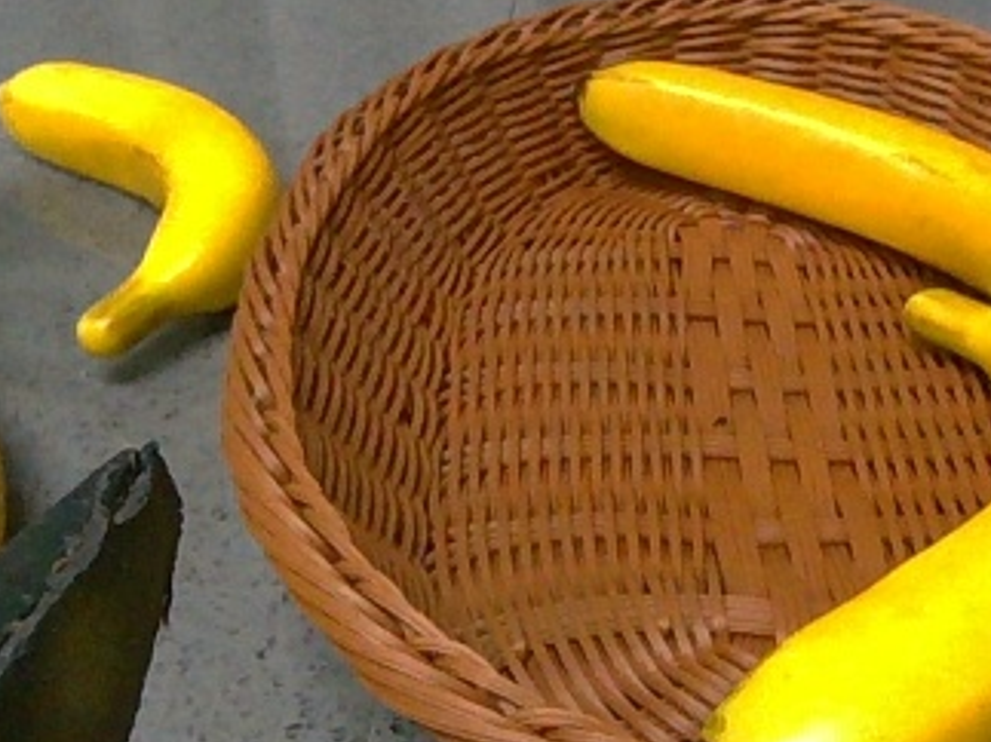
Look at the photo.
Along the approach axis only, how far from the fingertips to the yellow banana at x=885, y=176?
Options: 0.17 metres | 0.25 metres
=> 0.25 metres
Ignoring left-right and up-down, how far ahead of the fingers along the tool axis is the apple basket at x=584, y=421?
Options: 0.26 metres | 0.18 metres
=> 0.18 metres
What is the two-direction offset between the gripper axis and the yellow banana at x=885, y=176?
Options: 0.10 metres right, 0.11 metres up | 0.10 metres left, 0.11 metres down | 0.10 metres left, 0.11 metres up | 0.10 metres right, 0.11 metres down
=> 0.10 metres right, 0.11 metres down
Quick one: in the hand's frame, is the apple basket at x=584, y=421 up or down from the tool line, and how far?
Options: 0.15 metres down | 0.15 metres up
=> 0.15 metres down
